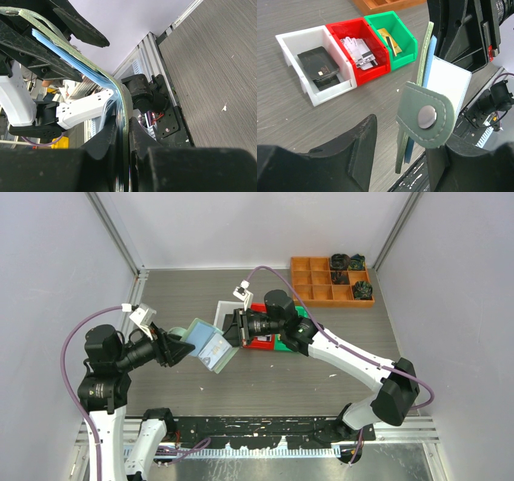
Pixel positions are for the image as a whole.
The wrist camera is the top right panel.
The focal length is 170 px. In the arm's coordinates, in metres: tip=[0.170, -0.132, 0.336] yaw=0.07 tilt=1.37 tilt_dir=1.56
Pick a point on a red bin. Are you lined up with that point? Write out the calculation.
Red bin: pixel (340, 29)
Where the gripper would land if lowered vertically: (352, 162)
Error right in the image ≈ -0.090 m
Error up in the image ≈ 0.350 m
Image right, in the arm's axes = (cos(yaw), sin(yaw)) = (cos(0.07), sin(0.07)) = (0.998, 0.070)
Image up, in the arm's axes = (-sin(yaw), cos(yaw)) = (-0.070, 0.998)
Move = error right × image right + error up × image up = -0.090 × (0.998, 0.070) + 0.350 × (-0.070, 0.998) = (-0.114, 0.343) m
Target = tip + move = (0.170, -0.132) + (-0.114, 0.343) = (0.056, 0.211) m
Distance to move = √((-0.114)² + 0.343²) = 0.361 m
Lined up (within 0.02 m)? 0.361 ≥ 0.02, so no
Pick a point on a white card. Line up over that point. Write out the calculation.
White card: pixel (447, 81)
Where the gripper would land if lowered vertically: (352, 162)
Error right in the image ≈ 0.056 m
Error up in the image ≈ 0.049 m
Image right, in the arm's axes = (cos(yaw), sin(yaw)) = (cos(0.07), sin(0.07)) = (0.998, 0.070)
Image up, in the arm's axes = (-sin(yaw), cos(yaw)) = (-0.070, 0.998)
Move = error right × image right + error up × image up = 0.056 × (0.998, 0.070) + 0.049 × (-0.070, 0.998) = (0.052, 0.053) m
Target = tip + move = (0.170, -0.132) + (0.052, 0.053) = (0.222, -0.079) m
Distance to move = √(0.052² + 0.053²) = 0.074 m
Lined up before the move (within 0.02 m)? 0.074 ≥ 0.02, so no
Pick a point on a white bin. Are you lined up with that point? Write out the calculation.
White bin: pixel (292, 42)
Where the gripper would land if lowered vertically: (352, 162)
Error right in the image ≈ -0.188 m
Error up in the image ≈ 0.264 m
Image right, in the arm's axes = (cos(yaw), sin(yaw)) = (cos(0.07), sin(0.07)) = (0.998, 0.070)
Image up, in the arm's axes = (-sin(yaw), cos(yaw)) = (-0.070, 0.998)
Move = error right × image right + error up × image up = -0.188 × (0.998, 0.070) + 0.264 × (-0.070, 0.998) = (-0.206, 0.250) m
Target = tip + move = (0.170, -0.132) + (-0.206, 0.250) = (-0.036, 0.118) m
Distance to move = √((-0.206)² + 0.250²) = 0.324 m
Lined up (within 0.02 m)? 0.324 ≥ 0.02, so no
